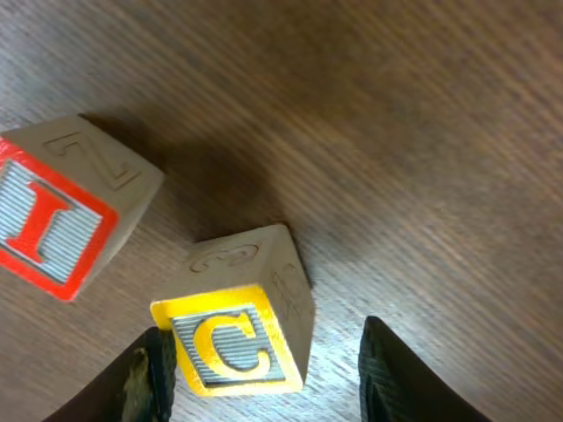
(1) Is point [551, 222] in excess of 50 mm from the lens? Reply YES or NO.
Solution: YES
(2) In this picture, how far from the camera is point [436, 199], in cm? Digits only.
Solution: 10.6
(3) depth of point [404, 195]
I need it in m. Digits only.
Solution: 0.106
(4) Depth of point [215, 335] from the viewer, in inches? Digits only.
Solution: 3.5
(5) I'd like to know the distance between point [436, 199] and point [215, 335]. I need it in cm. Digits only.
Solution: 6.8
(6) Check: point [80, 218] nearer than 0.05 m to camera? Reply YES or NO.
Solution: NO
